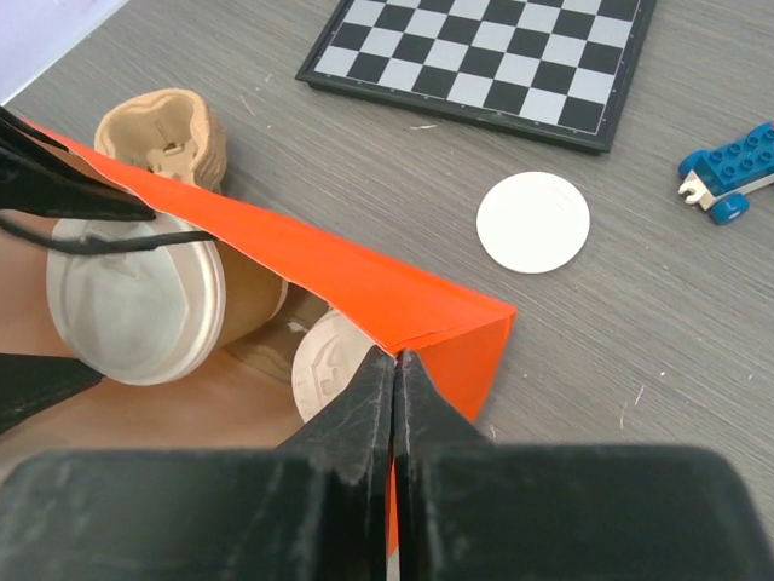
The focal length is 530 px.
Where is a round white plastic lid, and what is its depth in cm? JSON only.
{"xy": [533, 208], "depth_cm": 44.5}
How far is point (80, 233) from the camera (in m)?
0.228
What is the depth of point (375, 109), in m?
0.528
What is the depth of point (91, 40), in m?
0.621
